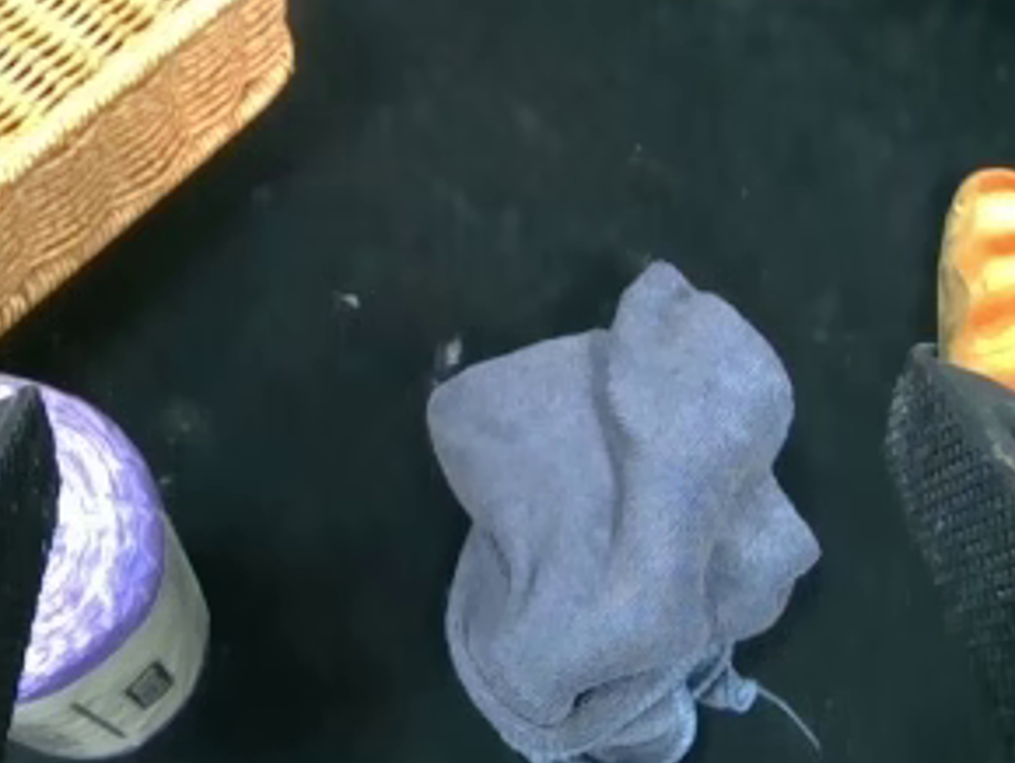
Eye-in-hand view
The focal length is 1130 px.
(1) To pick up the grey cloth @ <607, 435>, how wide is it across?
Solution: ~9.5 centimetres
